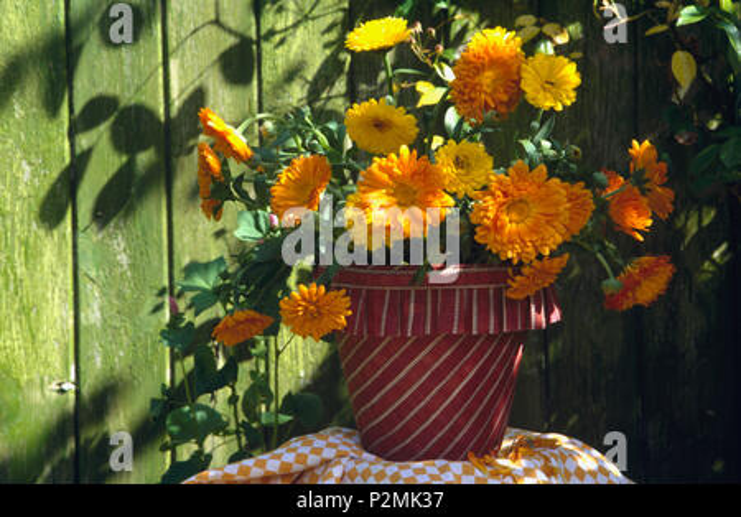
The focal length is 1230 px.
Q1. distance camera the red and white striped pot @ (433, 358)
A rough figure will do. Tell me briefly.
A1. Roughly 33in from the viewpoint.

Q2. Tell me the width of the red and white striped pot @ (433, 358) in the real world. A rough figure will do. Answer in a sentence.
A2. I'd put it at 6in.

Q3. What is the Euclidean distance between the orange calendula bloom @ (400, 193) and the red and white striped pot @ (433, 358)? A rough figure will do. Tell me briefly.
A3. 5in

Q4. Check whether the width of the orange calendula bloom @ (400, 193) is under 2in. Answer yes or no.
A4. no

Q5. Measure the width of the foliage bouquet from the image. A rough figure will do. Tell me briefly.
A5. 15in wide.

